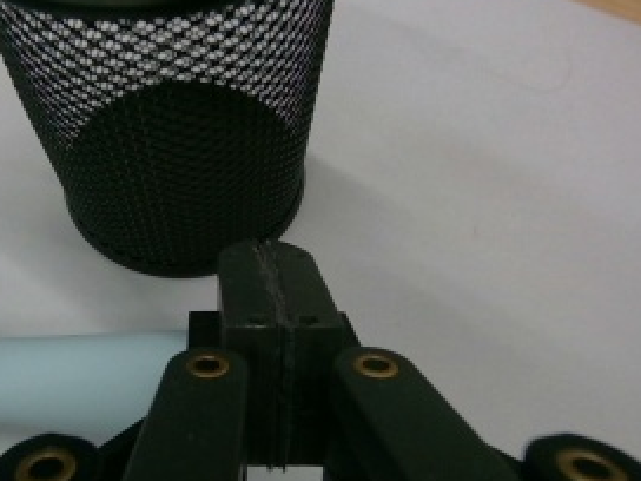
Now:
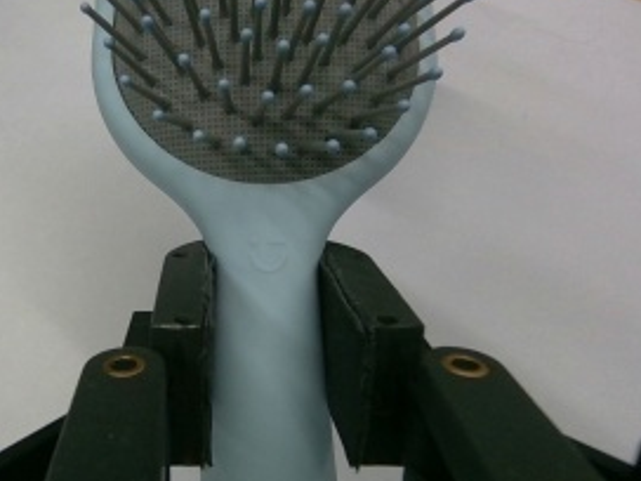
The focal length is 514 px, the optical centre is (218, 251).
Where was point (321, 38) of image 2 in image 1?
moved
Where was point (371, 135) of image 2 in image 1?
moved
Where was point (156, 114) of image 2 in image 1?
moved
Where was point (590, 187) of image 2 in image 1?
[571, 365]
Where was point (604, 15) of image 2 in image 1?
[572, 43]
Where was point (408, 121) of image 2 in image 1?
moved
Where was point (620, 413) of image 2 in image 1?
out of view
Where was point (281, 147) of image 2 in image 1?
moved
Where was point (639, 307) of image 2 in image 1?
out of view
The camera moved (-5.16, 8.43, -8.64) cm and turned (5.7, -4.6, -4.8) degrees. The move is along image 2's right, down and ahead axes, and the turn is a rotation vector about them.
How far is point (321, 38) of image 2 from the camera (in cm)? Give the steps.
Match in image 1: it moved, so can't triangulate
Estimated depth ≈ 8.4 cm
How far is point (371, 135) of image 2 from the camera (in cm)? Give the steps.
Match in image 1: it moved, so can't triangulate
Estimated depth ≈ 9.0 cm
